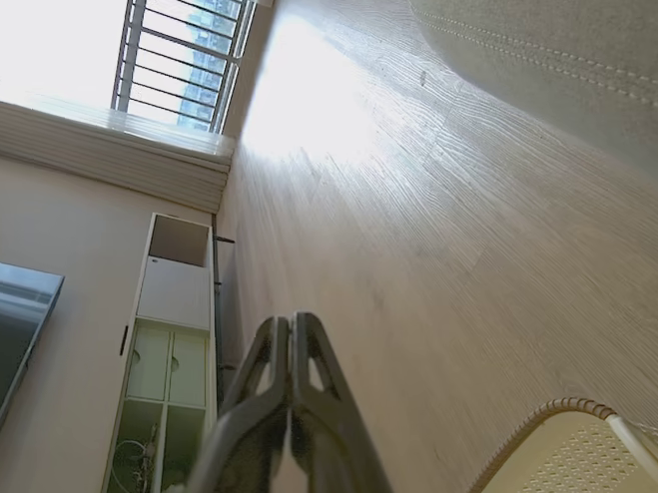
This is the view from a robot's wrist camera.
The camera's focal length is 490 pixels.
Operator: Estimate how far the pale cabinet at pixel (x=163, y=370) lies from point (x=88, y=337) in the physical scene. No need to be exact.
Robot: 0.7 metres
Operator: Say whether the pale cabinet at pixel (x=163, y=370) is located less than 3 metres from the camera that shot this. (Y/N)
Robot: Y
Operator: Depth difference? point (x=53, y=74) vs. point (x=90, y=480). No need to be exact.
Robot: 1.7 metres
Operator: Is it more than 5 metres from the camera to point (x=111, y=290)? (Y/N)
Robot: N
